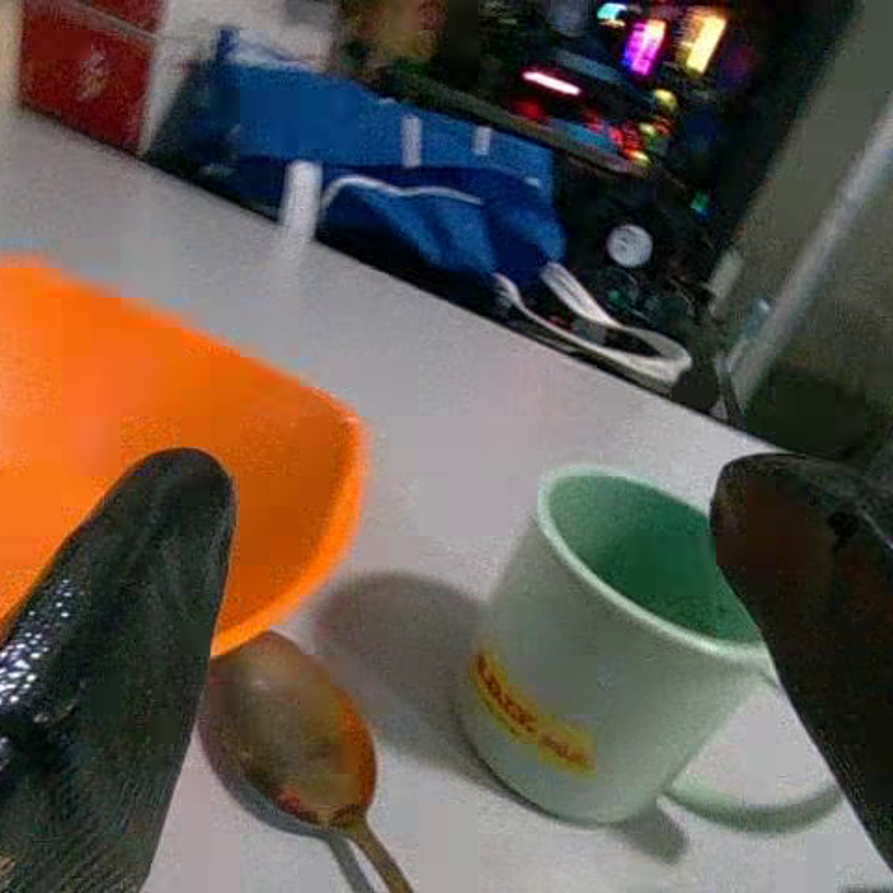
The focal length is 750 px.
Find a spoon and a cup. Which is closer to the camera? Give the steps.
Spoon: pixel (293, 730), depth ≈ 21.1 cm
Cup: pixel (618, 650), depth ≈ 18.6 cm
Depths: 18.6 < 21.1
Answer: cup
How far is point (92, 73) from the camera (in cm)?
71.9
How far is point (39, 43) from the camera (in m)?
0.725
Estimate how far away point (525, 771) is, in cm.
21.3
